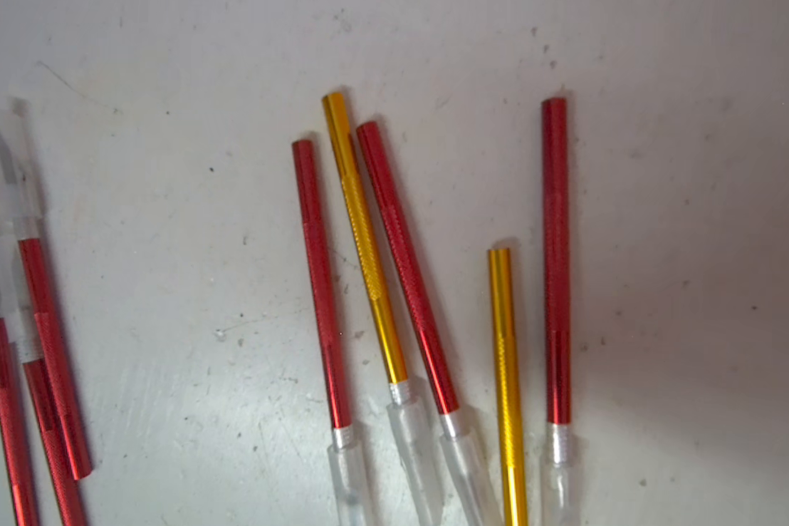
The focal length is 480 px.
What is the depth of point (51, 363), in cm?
19.8
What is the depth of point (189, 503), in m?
0.20
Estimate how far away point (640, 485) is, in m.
0.16
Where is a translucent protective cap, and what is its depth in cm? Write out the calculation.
Position in the image: (409, 420)
Endpoints: (398, 382), (439, 523)
Apparent span = sqrt((439 - 398)^2 + (523 - 382)^2) = 147 px
True span ≈ 5.0 cm
Distance = focal length * true span / apparent span = 480 * 5.0 / 147 = 16.3 cm
